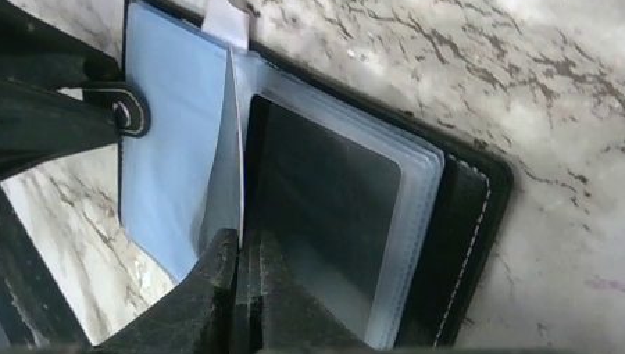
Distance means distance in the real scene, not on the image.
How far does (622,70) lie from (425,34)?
42mm

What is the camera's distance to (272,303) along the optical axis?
0.312ft

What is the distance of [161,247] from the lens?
22.9cm

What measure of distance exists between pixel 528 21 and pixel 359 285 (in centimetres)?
7.6

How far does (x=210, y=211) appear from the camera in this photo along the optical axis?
200 mm

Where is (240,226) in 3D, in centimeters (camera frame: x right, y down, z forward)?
(-2.2, 1.5, 18.5)

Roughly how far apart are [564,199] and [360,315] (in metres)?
0.062

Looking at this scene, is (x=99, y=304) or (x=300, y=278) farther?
(x=99, y=304)

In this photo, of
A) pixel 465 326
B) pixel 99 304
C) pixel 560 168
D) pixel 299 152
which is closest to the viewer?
pixel 560 168

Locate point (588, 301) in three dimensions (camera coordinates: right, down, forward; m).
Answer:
(0.054, 0.025, 0.122)

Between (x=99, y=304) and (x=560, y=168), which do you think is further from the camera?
(x=99, y=304)

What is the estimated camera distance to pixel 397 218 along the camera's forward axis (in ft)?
0.476

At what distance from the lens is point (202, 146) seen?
198 millimetres

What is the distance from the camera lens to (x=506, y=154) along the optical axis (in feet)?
0.421

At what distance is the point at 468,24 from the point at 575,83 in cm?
2.5

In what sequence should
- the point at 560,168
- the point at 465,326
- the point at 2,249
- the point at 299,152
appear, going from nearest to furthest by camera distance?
the point at 560,168
the point at 465,326
the point at 299,152
the point at 2,249

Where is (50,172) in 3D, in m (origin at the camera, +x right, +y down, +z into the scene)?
(-0.144, -0.002, 0.322)

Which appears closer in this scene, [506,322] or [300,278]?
[506,322]

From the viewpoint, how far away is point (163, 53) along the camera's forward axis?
205mm

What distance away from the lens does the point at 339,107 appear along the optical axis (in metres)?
0.153

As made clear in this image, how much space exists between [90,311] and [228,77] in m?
0.195

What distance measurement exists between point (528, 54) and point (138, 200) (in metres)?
0.164

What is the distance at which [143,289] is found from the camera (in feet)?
0.871
